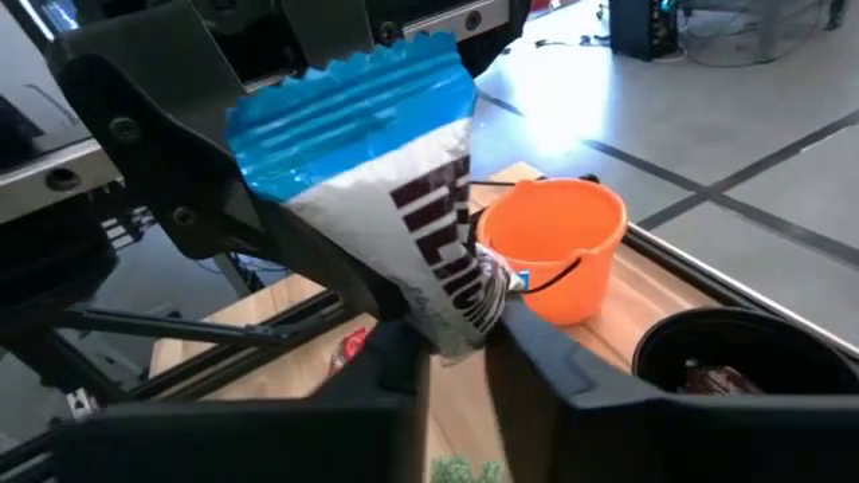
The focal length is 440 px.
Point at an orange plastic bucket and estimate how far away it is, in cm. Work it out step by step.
Location: (553, 223)
Edge pixels: (521, 181), (606, 295)
Apparent size = √((606 - 521)² + (295 - 181)²) = 142 px
Real size ≈ 17.4 cm
Distance = focal length × real size / apparent size = 440 × 17.4 / 142 = 53.9 cm
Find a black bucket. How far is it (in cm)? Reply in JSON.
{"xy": [746, 341], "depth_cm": 36.9}
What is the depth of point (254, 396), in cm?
61.5
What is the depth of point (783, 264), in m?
1.502
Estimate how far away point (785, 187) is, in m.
1.804
